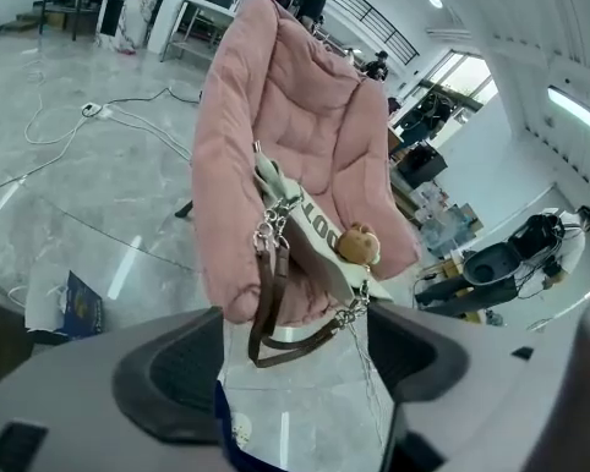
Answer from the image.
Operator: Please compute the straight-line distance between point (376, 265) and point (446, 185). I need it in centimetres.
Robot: 371.9 cm
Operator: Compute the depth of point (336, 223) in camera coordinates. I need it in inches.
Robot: About 23.8 in.
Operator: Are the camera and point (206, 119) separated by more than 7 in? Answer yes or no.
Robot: yes
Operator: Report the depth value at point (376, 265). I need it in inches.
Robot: 20.9 in or so.
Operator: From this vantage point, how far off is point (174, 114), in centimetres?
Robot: It's roughly 100.9 cm from the lens.
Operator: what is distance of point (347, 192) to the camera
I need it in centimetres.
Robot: 60.8 cm, roughly.
